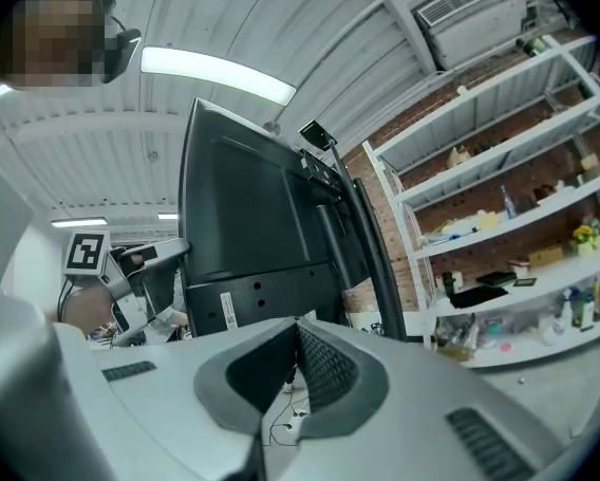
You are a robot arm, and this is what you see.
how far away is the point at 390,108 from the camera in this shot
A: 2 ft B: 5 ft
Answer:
B
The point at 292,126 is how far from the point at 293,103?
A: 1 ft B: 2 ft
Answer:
A
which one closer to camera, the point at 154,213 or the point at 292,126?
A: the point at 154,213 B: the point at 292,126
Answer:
B
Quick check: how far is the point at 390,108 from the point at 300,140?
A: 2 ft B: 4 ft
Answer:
B
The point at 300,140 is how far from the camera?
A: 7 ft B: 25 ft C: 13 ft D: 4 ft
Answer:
A
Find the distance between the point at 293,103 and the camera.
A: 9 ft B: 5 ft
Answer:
B
